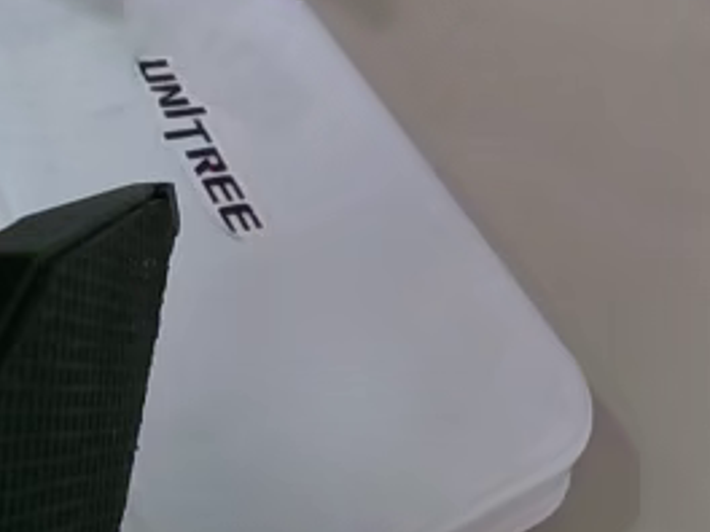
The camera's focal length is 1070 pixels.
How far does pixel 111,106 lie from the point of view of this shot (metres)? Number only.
0.232
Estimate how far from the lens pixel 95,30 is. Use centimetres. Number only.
24.6
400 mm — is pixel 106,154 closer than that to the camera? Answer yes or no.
Yes
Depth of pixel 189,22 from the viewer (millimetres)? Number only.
249
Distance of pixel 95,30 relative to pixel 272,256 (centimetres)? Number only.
7.7
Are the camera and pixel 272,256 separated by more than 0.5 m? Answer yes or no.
No
